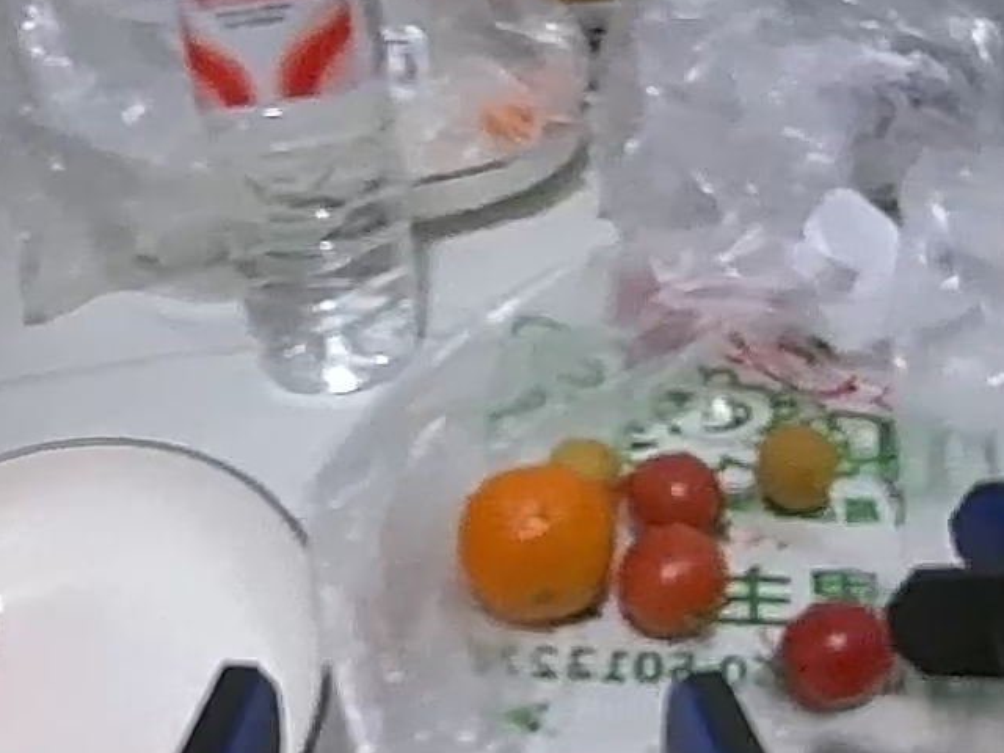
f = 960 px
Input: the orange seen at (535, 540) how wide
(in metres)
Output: 0.038 metres
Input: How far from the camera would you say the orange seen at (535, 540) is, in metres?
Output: 0.232 metres
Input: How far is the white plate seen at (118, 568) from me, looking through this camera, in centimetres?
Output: 26.6 centimetres
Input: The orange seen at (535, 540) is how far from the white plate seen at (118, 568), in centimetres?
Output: 12.3 centimetres
